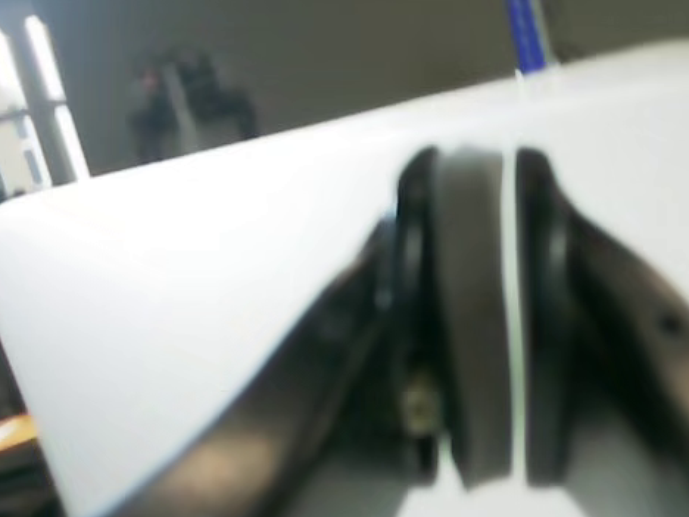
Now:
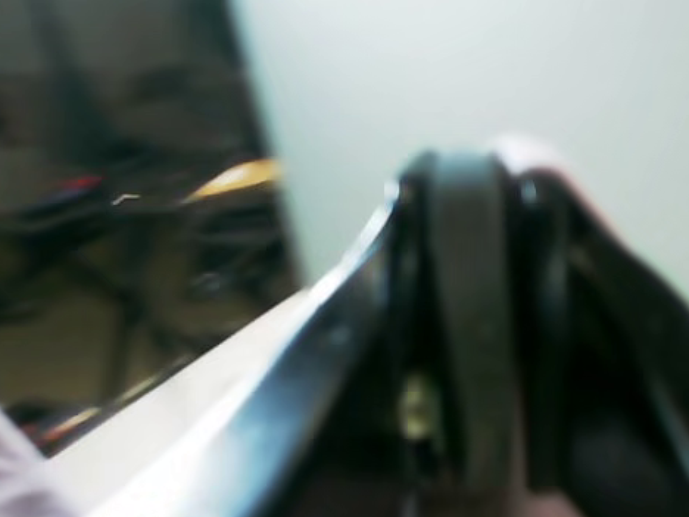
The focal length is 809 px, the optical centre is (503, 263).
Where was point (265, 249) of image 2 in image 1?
[37, 513]
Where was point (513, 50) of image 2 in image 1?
[265, 290]
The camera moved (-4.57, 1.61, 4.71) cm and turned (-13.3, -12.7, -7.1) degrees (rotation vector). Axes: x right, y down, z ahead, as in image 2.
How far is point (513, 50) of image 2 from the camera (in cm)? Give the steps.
Same point in image 1: (265, 290)
Lens distortion: small
With the camera's turn undone = (265, 290) rotated by (13.3, 12.7, 7.1) degrees = (458, 84)
Disparity in x = 458 - 513 = -55 px
Pixels from centre = 458 - 503 = -45 px
Depth = (focal length · move right - pixels from centre · move ahead) / disparity = (809 · (-4.57) - (-45) · 4.71) / (-55) = (-3697.13 - (-211.95)) / (-55) = -3485.18 / (-55) = 63.4 cm
